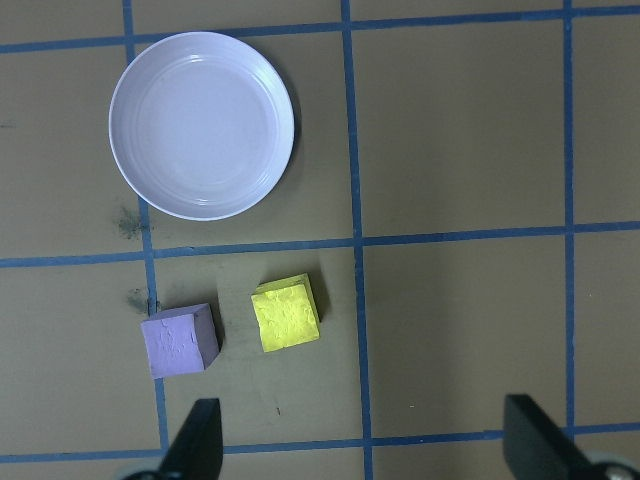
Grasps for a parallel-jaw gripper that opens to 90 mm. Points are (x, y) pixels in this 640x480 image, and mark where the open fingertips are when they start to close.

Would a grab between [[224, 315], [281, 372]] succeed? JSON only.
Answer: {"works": false, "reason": "slips"}

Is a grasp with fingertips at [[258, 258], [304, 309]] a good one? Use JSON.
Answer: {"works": false, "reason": "finger_hits_object"}

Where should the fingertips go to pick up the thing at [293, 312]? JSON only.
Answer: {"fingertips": [[252, 318], [323, 302]]}

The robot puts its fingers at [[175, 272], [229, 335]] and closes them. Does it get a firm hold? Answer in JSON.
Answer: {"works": false, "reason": "slips"}

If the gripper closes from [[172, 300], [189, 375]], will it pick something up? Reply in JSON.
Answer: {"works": true}

